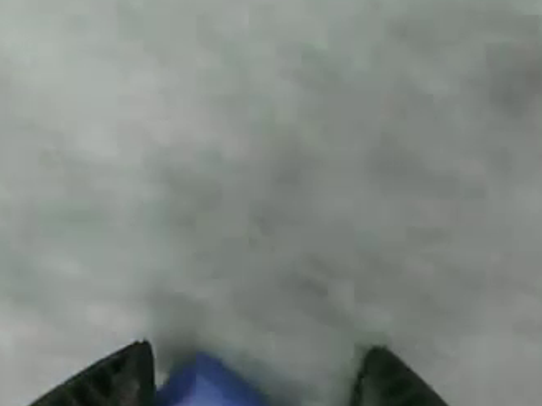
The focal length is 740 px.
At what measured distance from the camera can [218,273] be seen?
114 mm

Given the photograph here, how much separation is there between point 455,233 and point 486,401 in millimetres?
32

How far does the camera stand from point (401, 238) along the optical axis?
11.3cm

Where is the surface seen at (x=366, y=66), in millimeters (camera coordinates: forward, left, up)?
(103, -13, 18)

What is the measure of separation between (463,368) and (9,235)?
0.08 meters

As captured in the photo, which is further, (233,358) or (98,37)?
(233,358)

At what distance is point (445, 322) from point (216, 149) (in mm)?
46

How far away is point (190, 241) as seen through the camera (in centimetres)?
11.2

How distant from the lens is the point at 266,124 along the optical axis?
106mm

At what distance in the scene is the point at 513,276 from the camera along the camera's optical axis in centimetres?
11.7

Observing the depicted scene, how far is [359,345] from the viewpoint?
4.74 inches

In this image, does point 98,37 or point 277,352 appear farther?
point 277,352

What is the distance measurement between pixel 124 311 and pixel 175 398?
0.054 ft

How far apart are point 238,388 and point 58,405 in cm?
3.1

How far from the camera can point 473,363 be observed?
0.12m

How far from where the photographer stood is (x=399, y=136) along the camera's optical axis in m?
0.11

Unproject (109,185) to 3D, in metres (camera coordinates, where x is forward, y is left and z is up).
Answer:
(0.108, 0.024, 0.003)

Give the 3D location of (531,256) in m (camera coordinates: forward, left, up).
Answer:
(0.115, -0.039, -0.008)

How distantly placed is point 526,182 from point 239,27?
4.7 centimetres

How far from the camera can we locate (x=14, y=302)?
0.12 m
